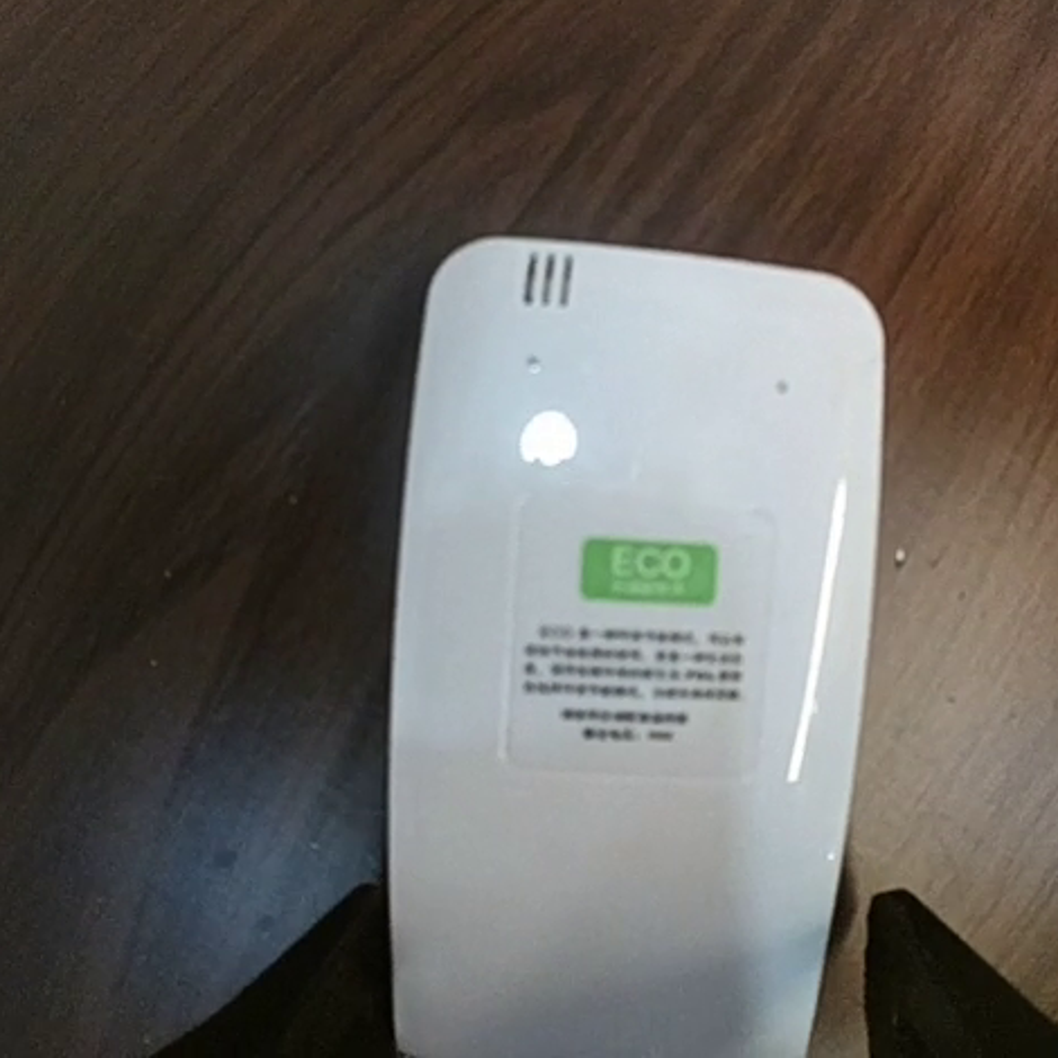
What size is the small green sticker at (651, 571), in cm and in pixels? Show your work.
Physical span ≈ 1.4 cm
Edges: (584, 568), (717, 575)
Span in pixels = sqrt((717 - 584)^2 + (575 - 568)^2) = 133 px
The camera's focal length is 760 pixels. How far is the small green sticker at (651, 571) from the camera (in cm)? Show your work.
Distance from the camera = focal length * physical span / span in pixels = 760 * 1.4 / 133 = 8.0 cm
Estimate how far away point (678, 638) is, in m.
0.081
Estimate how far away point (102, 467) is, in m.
0.092
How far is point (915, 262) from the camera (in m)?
0.103
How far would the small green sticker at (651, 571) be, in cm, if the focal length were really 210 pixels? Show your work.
Distance from the camera = focal length * physical span / span in pixels = 210 * 1.4 / 133 = 2.2 cm
